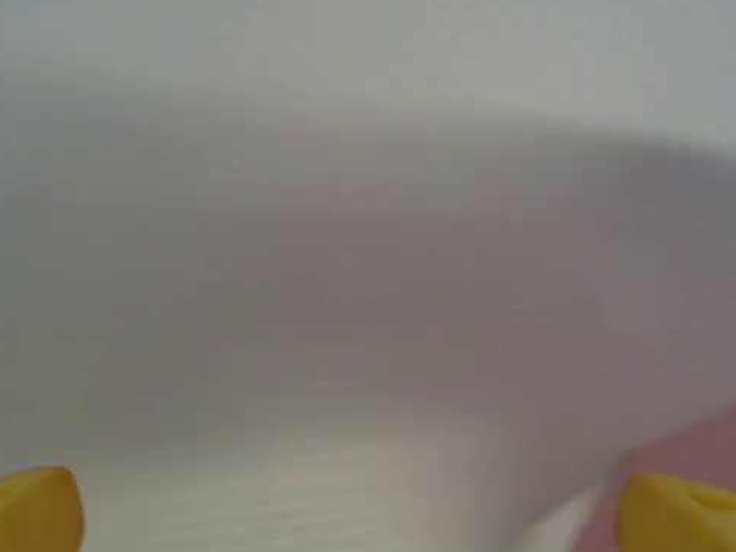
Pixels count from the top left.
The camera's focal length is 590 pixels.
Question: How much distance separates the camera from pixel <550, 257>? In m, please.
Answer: ~0.195m.

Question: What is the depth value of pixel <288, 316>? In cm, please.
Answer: ~15.7cm.

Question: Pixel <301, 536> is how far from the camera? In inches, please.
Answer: ~5.8in.

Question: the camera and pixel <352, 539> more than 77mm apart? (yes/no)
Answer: Yes.

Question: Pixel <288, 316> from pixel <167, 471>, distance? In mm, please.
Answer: ~48mm.

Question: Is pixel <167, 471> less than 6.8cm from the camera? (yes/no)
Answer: No.

